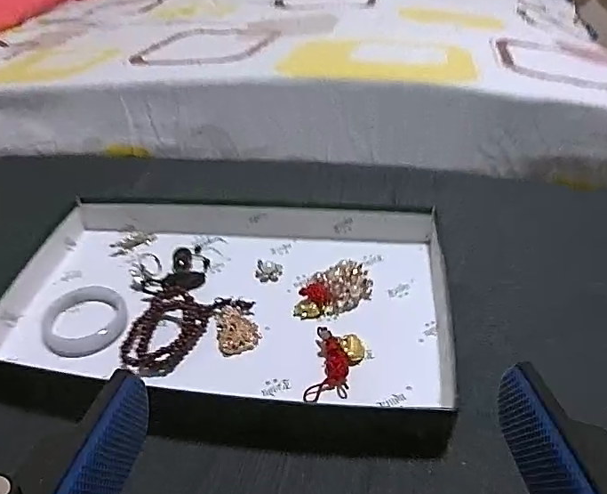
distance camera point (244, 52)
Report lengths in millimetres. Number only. 780
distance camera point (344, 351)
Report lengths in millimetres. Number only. 358
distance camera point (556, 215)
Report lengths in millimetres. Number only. 511
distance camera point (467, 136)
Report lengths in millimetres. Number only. 599
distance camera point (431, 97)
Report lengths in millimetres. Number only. 596
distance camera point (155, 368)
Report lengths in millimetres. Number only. 348
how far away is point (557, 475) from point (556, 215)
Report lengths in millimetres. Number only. 483
